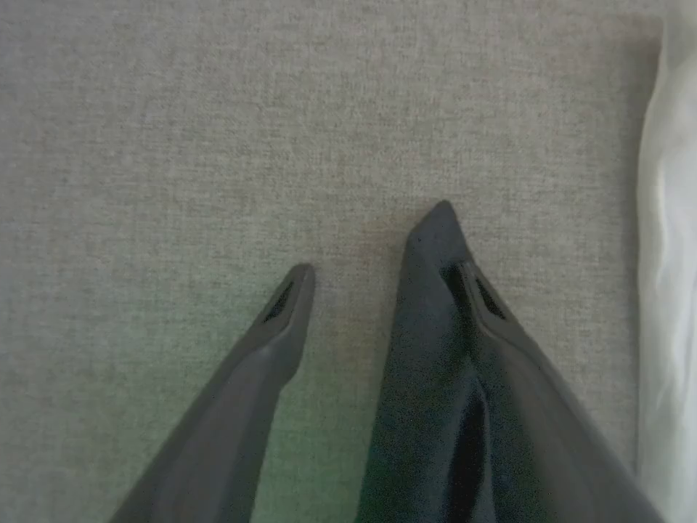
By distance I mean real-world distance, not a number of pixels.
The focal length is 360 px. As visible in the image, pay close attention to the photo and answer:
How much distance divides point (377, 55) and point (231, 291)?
8.3cm

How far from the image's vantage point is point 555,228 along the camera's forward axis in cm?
10.3

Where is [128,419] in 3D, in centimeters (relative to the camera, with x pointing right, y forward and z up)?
(-6.4, 10.7, -4.6)

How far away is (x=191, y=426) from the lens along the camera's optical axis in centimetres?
6.3

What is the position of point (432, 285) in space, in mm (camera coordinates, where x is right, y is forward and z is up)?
(24, 99, -7)

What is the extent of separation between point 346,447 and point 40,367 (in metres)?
0.09

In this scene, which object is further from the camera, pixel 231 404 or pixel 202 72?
pixel 202 72

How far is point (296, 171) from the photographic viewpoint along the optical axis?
0.11 meters

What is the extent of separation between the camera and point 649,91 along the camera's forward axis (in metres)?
0.10

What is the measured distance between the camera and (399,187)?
10.5cm

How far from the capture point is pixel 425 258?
100 millimetres

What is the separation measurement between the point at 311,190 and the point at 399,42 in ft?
0.17

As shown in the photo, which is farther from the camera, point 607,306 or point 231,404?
point 607,306

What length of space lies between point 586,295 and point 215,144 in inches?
4.69

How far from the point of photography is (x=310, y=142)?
0.347 ft

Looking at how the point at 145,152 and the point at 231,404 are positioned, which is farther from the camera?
the point at 145,152

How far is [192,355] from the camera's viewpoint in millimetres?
107

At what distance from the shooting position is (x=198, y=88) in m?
0.11

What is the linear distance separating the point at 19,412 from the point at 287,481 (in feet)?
0.27

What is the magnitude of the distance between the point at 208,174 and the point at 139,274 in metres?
0.04

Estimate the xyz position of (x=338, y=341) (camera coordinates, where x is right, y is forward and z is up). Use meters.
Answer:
(-0.003, 0.105, -0.023)
